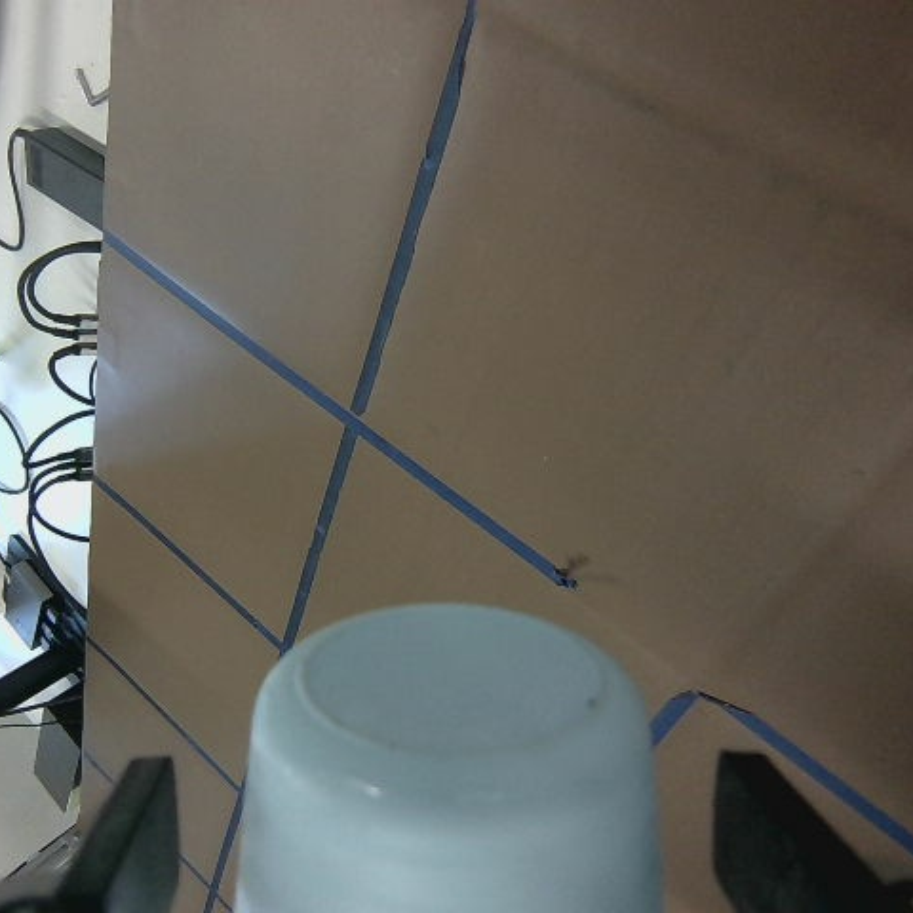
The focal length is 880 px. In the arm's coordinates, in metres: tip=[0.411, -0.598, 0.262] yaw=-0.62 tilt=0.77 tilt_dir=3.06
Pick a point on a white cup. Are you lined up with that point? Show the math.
White cup: pixel (449, 756)
Where the gripper would land if lowered vertically: (846, 353)
Offset right in the image ≈ 0.019 m, ignoring height (the point only appears left of the landing spot because of the viewpoint)
Offset up in the image ≈ 0.038 m, ignoring height (the point only appears below the landing spot because of the viewpoint)
Image right, in the arm's axes = (cos(yaw), sin(yaw)) = (cos(-0.62), sin(-0.62)) = (0.814, -0.581)
Image up, in the arm's axes = (-sin(yaw), cos(yaw)) = (0.581, 0.814)
Move = offset right · image right + offset up · image up = 0.019 · (0.814, -0.581) + 0.038 · (0.581, 0.814) = (0.038, 0.020) m
New position = tip + move = (0.411, -0.598) + (0.038, 0.020) = (0.449, -0.578) m
Length of the move = √(0.038² + 0.020²) = 0.043 m
Lined up (within 0.02 m)? 0.043 ≥ 0.02, so no
